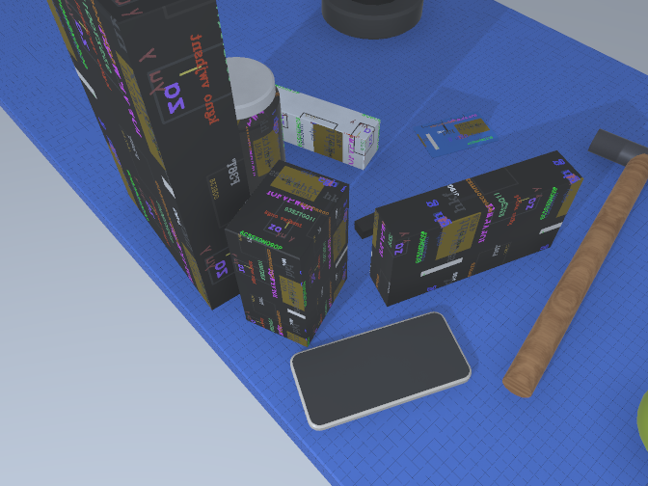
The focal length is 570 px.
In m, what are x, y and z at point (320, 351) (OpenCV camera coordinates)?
(-0.003, 0.092, 0.488)

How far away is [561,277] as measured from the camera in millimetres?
523

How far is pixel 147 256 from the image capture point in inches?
22.16

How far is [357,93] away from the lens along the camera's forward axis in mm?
712

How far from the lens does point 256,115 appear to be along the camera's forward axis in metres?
0.503

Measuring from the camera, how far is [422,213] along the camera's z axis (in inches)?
18.21

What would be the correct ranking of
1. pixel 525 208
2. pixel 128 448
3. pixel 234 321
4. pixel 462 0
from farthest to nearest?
1. pixel 128 448
2. pixel 462 0
3. pixel 234 321
4. pixel 525 208

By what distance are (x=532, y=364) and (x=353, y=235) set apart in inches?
8.20

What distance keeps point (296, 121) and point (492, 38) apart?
0.336m

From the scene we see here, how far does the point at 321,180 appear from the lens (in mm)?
441

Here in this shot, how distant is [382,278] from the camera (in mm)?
508

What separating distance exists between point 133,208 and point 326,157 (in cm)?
21.4

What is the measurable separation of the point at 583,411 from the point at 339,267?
23.1cm

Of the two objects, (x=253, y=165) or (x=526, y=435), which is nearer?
(x=526, y=435)

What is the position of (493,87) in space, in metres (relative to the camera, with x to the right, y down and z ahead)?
(0.212, -0.195, 0.715)

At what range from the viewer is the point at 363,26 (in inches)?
30.08

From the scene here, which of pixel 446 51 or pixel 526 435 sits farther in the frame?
pixel 446 51
